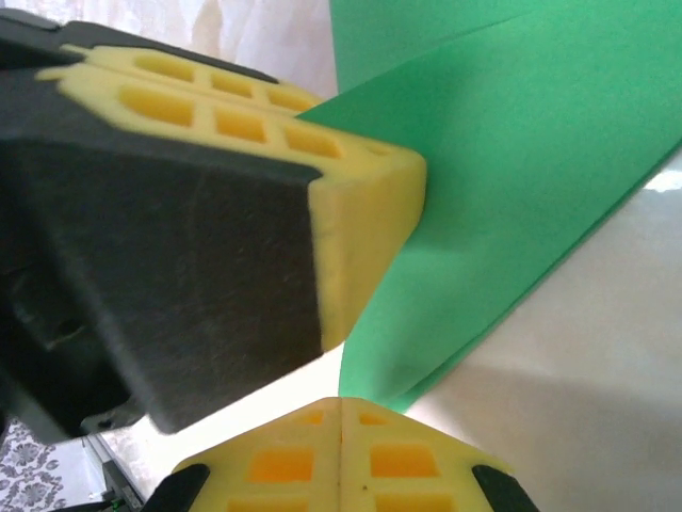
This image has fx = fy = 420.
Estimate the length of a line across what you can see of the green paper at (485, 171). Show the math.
Real size ~ 5.0 cm
Opposite edges: (390, 72), (565, 255)
Size in pixels = sqrt((565 - 390)**2 + (255 - 72)**2) = 253 px
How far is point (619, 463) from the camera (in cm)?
7.1
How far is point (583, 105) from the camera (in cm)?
6.7
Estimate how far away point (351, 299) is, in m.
0.076
